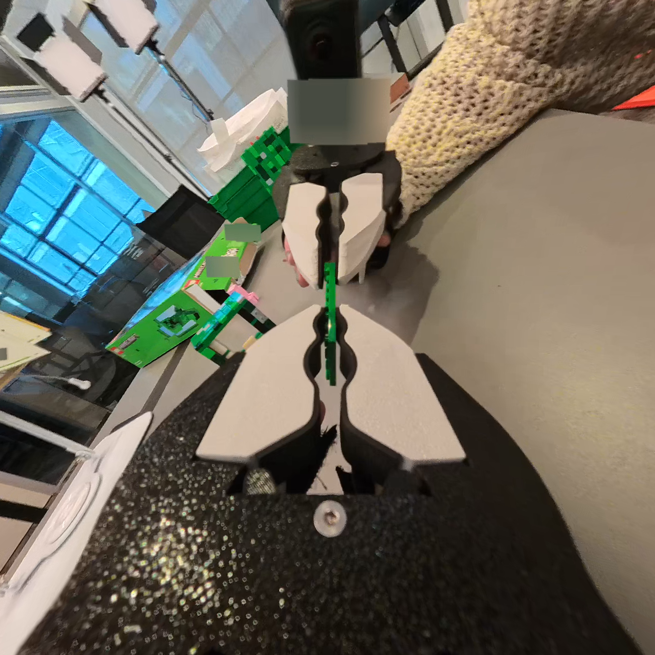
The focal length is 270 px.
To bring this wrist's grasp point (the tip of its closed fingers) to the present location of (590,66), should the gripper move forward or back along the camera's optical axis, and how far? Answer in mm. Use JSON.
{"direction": "forward", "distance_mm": 93}

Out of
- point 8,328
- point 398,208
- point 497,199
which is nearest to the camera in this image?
point 497,199

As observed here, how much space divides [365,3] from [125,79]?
2937 millimetres

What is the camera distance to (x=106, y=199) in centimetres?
409.2

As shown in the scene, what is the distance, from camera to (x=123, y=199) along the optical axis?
4.094 meters

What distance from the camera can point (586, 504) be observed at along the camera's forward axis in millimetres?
94

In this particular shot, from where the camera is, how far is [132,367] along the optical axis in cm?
299.4

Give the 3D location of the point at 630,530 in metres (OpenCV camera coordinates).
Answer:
(0.094, 0.063, 0.085)

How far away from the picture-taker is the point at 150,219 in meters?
1.489

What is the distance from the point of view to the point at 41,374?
295.5 cm

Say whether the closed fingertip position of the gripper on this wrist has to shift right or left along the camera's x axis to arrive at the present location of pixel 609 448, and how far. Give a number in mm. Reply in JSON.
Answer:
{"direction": "right", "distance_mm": 100}

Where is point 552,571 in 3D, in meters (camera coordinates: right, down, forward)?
(0.038, 0.041, 0.047)

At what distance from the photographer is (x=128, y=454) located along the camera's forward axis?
34.3cm

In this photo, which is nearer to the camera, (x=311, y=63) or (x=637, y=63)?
(x=311, y=63)

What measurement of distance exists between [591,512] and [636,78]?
358mm

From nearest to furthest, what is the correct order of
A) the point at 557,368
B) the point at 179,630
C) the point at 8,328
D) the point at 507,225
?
the point at 179,630
the point at 557,368
the point at 507,225
the point at 8,328

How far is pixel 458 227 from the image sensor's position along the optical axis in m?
0.230

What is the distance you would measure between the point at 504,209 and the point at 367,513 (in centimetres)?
24.0

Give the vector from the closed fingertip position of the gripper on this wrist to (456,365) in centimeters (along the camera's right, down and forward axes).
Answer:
(7.1, 3.0, 1.0)

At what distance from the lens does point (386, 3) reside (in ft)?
6.392

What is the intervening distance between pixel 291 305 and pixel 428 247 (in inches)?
6.56

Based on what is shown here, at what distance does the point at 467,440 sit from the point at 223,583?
0.057 meters

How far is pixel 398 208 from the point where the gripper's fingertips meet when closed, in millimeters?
181

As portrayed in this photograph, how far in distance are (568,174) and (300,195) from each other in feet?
0.616

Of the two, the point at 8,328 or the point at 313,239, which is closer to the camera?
the point at 313,239

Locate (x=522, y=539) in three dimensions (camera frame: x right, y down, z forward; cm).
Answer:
(3.6, 3.9, 5.0)

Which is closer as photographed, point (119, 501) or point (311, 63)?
point (119, 501)
